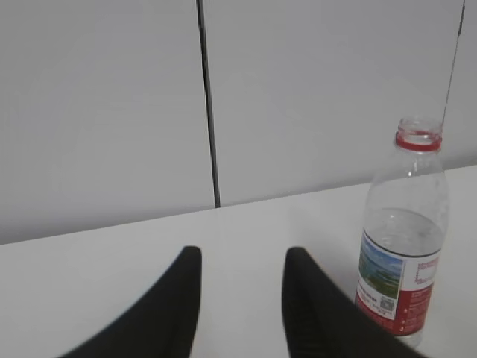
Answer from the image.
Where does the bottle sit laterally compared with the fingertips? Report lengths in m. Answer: right by 0.12
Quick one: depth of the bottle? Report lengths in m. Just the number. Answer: 0.28
